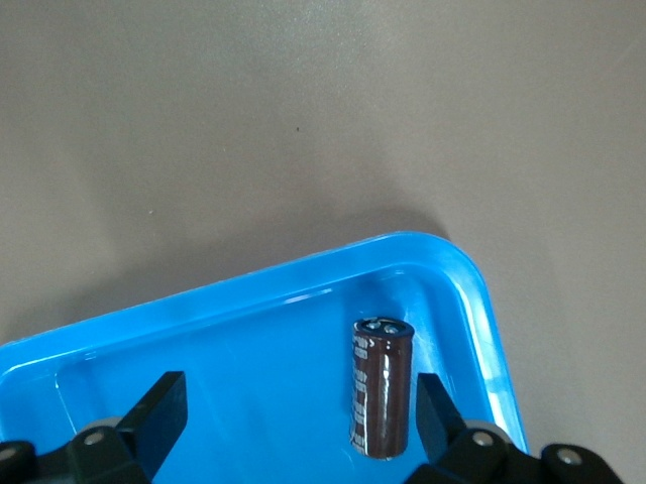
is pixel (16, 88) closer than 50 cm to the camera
yes
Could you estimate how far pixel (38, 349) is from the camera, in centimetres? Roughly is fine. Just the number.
19
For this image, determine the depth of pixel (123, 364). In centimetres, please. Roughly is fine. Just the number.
22
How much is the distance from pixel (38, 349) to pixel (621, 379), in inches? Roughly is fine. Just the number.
12
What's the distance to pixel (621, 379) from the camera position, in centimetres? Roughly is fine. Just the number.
20
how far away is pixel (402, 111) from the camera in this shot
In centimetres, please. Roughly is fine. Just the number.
19
